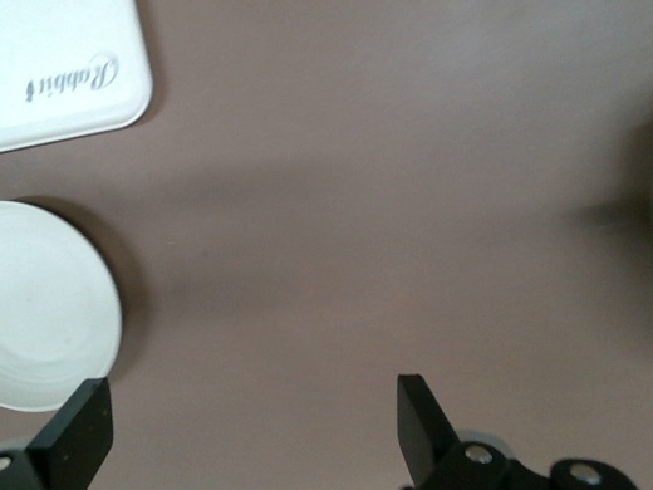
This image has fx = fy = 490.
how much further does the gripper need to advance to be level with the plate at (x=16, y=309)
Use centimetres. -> It's 26.3 centimetres.
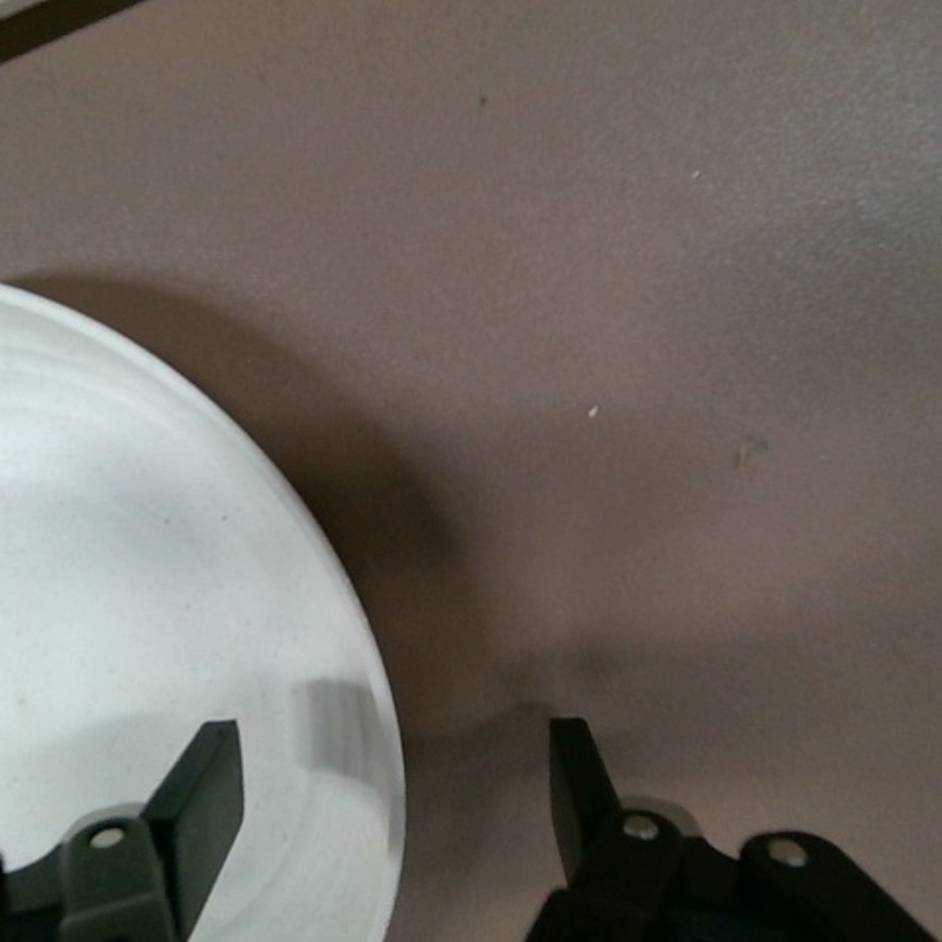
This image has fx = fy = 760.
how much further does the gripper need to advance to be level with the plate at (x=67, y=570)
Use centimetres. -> It's 1.3 centimetres.
